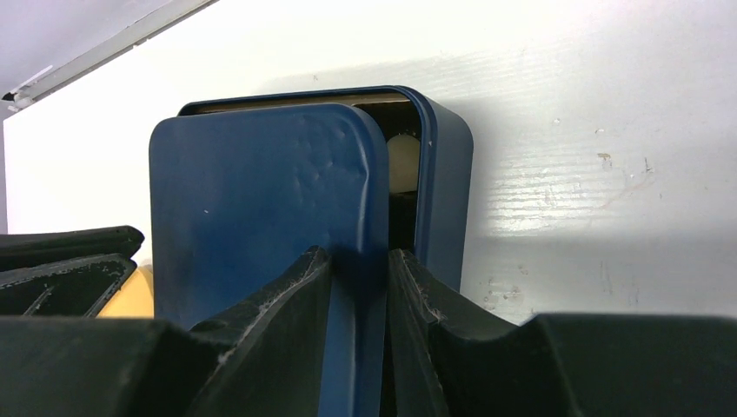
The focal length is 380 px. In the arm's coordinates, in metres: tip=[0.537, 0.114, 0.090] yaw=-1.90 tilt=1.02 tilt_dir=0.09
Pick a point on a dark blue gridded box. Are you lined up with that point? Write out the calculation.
Dark blue gridded box: at (428, 212)
Spot straight below the gripper: (358, 254)
Error right in the image ~ 0.020 m
Error up in the image ~ 0.018 m
Image right, in the arm's axes = (cos(yaw), sin(yaw)) = (cos(-1.90), sin(-1.90)) = (-0.323, -0.946)
Image up, in the arm's axes = (-sin(yaw), cos(yaw)) = (0.946, -0.323)
Move = error right * image right + error up * image up = 0.020 * (-0.323, -0.946) + 0.018 * (0.946, -0.323) = (0.011, -0.025) m
Goal = tip + move = (0.537, 0.114) + (0.011, -0.025) = (0.548, 0.089) m
Length of the move = sqrt(0.011**2 + (-0.025)**2) = 0.027 m
Lined up (within 0.02 m)? 0.027 >= 0.02, so no
